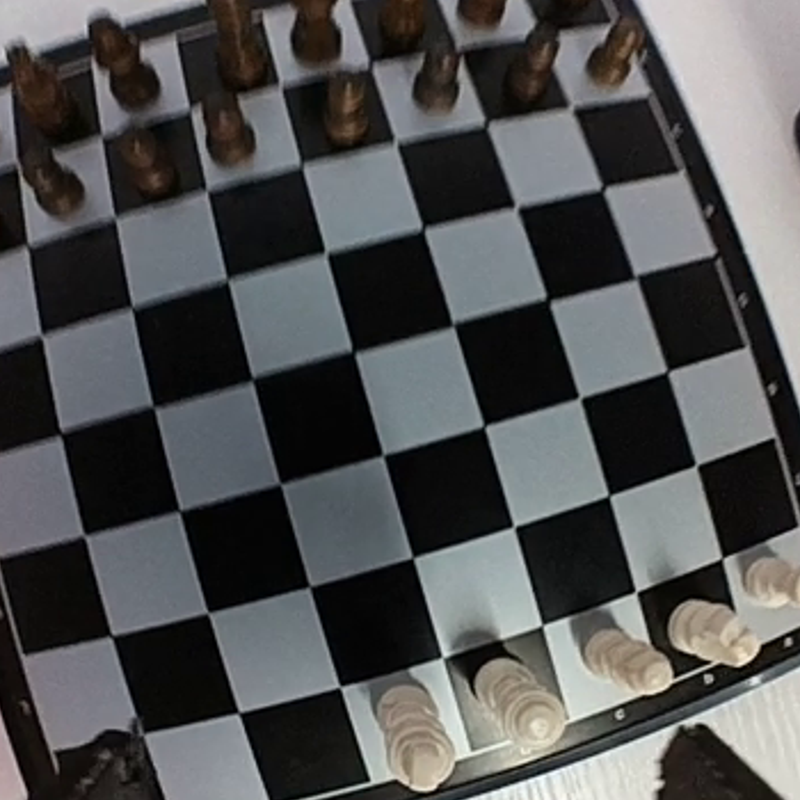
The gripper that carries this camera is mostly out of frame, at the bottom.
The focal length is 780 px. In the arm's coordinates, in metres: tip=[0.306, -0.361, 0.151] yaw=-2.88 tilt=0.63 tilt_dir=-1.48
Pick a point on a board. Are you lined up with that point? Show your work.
Board: at (360, 414)
Spot straight below the gripper: (351, 637)
Offset right in the image ≈ 0.002 m
Offset up in the image ≈ 0.066 m
Image right, in the arm's axes = (cos(yaw), sin(yaw)) = (cos(-2.88), sin(-2.88)) = (-0.966, -0.259)
Image up, in the arm's axes = (-sin(yaw), cos(yaw)) = (0.259, -0.966)
Move = offset right × image right + offset up × image up = 0.002 × (-0.966, -0.259) + 0.066 × (0.259, -0.966) = (0.015, -0.064) m
Goal = tip + move = (0.306, -0.361) + (0.015, -0.064) = (0.321, -0.425) m
Distance to move = √(0.015² + (-0.064)²) = 0.066 m
Lined up (within 0.02 m)? 0.066 ≥ 0.02, so no
